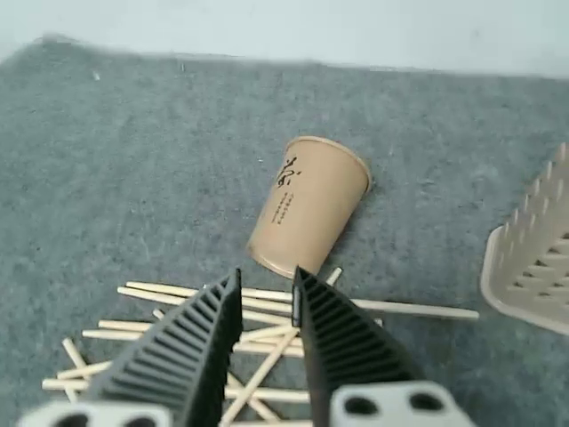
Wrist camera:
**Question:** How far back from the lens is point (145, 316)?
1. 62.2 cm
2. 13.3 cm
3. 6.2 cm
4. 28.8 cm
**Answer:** 4

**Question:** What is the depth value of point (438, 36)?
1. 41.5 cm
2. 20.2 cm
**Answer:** 1

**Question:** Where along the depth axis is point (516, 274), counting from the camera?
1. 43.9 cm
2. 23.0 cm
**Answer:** 2

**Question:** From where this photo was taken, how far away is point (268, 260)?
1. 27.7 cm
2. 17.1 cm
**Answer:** 1

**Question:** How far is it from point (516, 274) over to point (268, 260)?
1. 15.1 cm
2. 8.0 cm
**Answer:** 1

